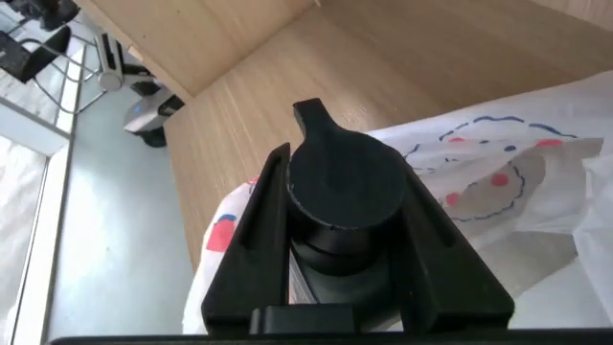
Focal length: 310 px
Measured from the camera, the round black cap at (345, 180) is 8.6 centimetres away.
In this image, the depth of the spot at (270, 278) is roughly 7.2 centimetres.
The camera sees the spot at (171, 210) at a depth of 152.4 centimetres.
